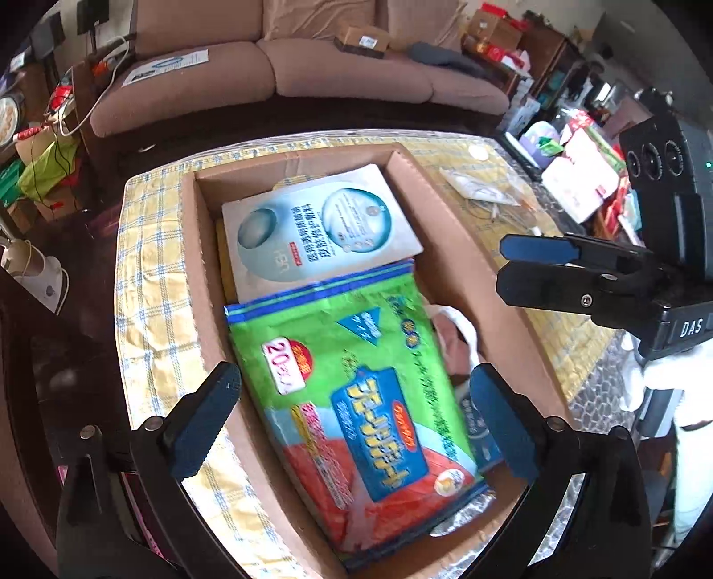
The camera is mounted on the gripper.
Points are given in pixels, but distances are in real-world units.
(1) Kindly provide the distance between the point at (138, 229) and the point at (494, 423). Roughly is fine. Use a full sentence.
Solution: The distance from the point at (138, 229) to the point at (494, 423) is 381 millimeters.
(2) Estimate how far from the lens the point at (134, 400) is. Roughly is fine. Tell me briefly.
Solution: The camera depth at the point at (134, 400) is 175 millimeters.
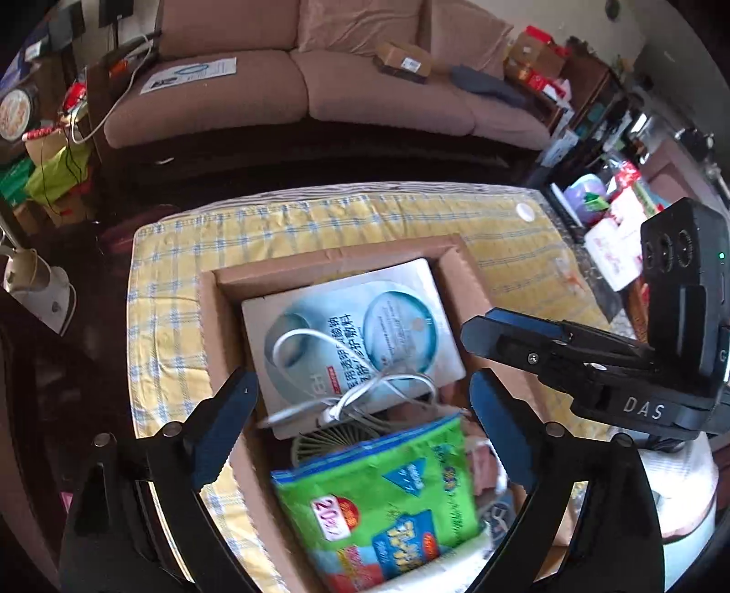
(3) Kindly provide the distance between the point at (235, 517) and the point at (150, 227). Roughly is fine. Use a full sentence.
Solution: The distance from the point at (235, 517) to the point at (150, 227) is 345 millimeters.
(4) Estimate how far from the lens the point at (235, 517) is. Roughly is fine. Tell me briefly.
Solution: The camera depth at the point at (235, 517) is 170 millimeters.
